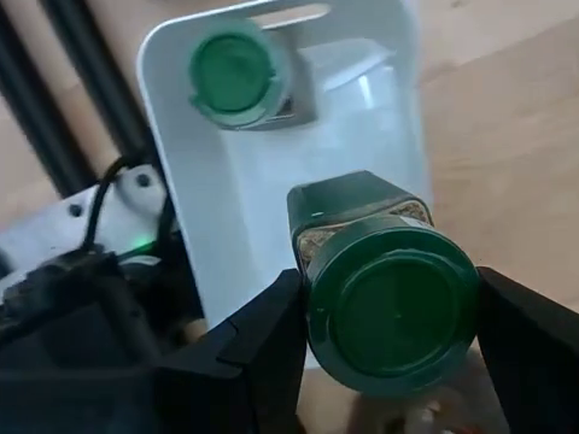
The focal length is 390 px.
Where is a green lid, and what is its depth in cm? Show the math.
Position in the image: (390, 310)
Edges: (393, 217), (393, 393)
Apparent span = 393 - 217 = 176 px
Actual span ≈ 4.3 cm
Distance = focal length * actual span / apparent span = 390 * 4.3 / 176 = 9.5 cm
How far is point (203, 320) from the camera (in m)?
0.299
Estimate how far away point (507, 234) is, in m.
0.289
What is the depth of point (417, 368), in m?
0.095
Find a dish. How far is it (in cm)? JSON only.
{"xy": [363, 133], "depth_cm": 27.4}
